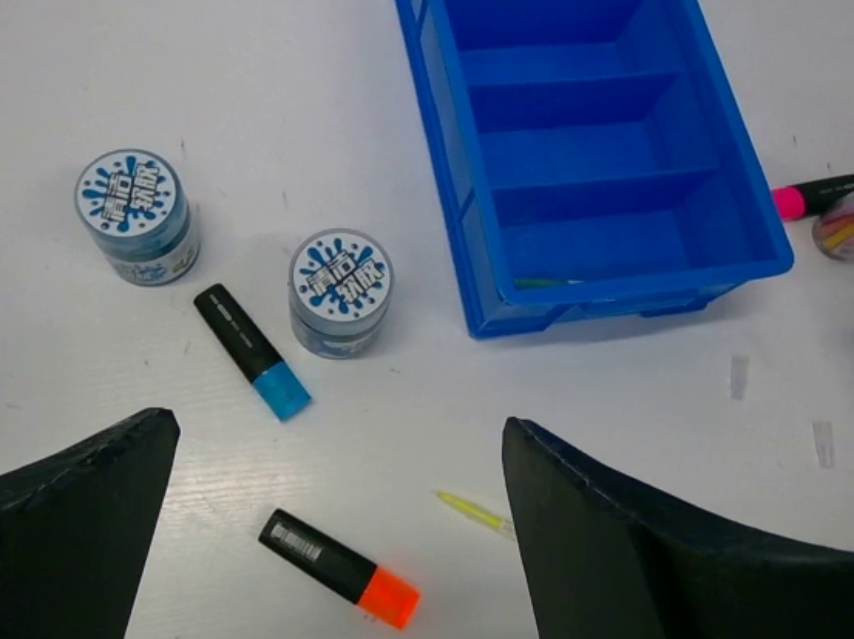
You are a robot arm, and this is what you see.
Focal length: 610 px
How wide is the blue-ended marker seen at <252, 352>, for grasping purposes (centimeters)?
about 2.4 cm
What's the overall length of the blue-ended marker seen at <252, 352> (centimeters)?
about 10.3 cm
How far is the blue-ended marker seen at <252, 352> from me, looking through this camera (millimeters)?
about 401 mm
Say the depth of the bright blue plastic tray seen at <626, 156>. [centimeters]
about 48.5 cm
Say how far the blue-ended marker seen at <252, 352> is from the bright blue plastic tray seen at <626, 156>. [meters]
about 0.337 m
